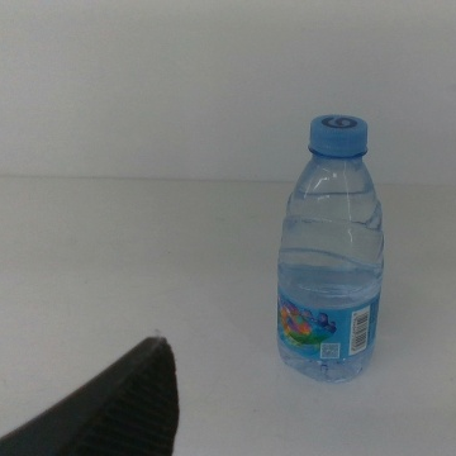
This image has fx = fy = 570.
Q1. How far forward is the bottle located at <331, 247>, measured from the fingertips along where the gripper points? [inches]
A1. 8.0 in

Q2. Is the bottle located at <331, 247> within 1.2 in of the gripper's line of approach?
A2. Nope

